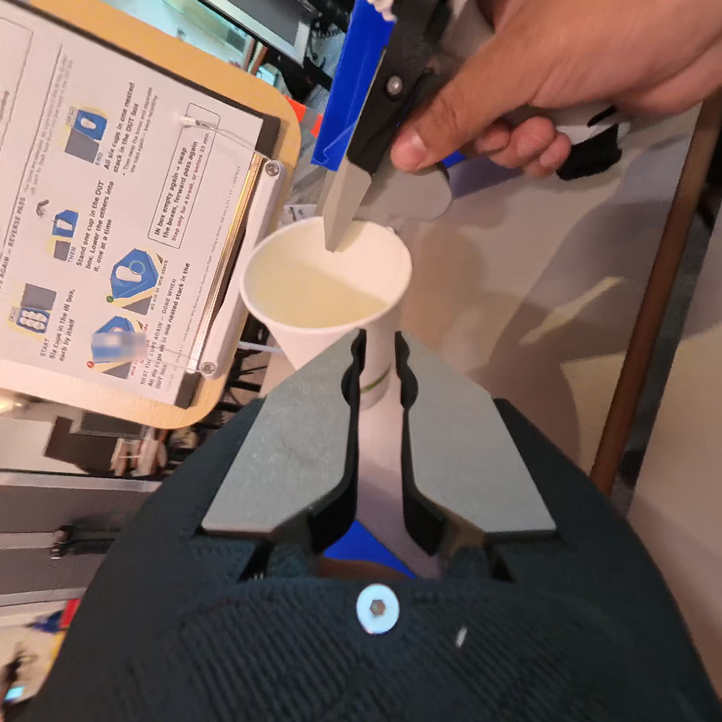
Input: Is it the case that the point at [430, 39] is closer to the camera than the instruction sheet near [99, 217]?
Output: Yep.
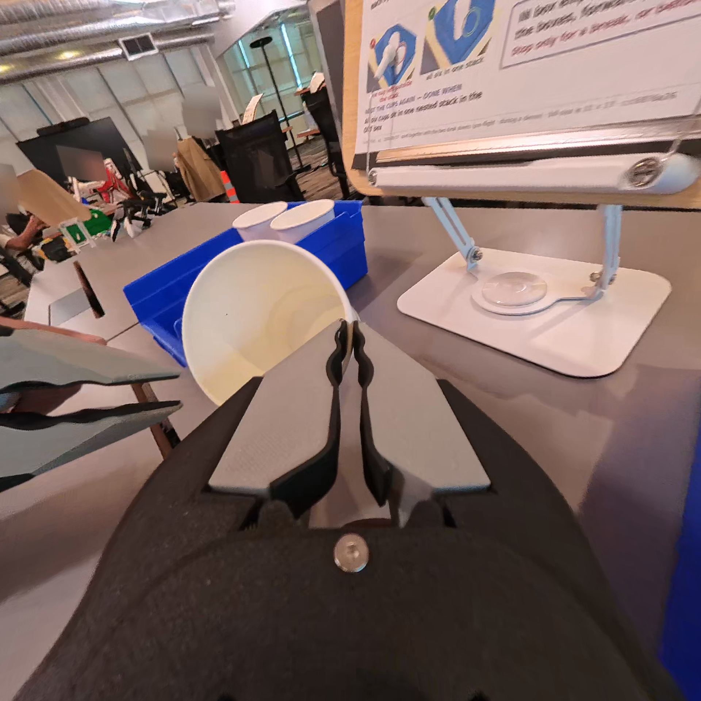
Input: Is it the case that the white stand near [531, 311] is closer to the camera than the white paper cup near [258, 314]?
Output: Nope.
